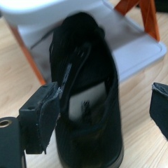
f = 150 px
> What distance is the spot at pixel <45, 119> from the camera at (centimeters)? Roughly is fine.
approximately 8 cm
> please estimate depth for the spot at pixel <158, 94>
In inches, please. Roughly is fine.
approximately 3 in
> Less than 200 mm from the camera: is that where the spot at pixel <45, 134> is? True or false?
true
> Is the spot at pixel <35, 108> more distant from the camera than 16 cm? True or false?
false
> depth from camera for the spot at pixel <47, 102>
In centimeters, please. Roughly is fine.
approximately 8 cm
